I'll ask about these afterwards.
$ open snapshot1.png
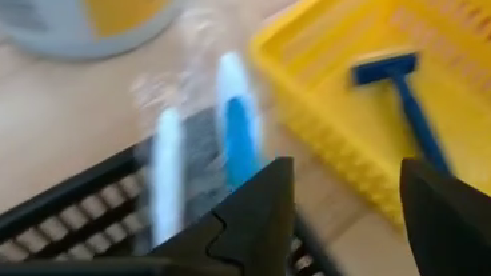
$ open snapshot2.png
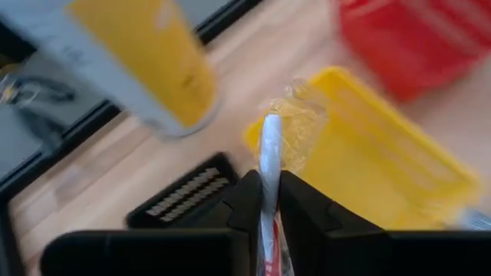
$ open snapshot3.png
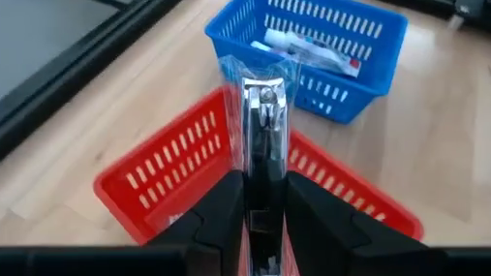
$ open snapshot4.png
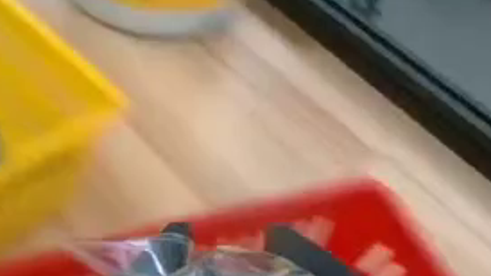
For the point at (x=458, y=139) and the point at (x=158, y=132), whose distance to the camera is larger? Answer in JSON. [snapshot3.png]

{"result": "point at (x=458, y=139)"}

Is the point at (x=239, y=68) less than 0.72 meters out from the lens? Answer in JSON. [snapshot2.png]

{"result": true}

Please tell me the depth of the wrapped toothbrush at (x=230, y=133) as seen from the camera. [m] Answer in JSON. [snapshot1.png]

{"result_m": 0.153}

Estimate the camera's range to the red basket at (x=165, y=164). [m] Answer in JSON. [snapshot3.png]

{"result_m": 0.201}

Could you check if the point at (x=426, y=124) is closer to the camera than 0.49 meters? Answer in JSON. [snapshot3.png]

{"result": true}

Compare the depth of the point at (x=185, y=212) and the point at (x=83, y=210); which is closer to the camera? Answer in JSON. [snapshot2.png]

{"result": "point at (x=185, y=212)"}

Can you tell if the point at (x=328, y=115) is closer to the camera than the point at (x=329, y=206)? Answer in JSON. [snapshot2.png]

{"result": false}

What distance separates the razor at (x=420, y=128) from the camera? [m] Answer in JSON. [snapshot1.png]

{"result_m": 0.200}

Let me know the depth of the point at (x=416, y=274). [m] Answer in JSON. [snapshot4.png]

{"result_m": 0.185}

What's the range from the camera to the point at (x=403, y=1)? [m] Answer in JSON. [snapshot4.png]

{"result_m": 2.151}

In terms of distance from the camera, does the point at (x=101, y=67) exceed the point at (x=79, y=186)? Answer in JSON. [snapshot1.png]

{"result": true}

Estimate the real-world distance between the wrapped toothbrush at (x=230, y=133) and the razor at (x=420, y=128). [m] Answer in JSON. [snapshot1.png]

{"result_m": 0.101}

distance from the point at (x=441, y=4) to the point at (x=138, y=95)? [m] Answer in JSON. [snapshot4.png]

{"result_m": 2.101}

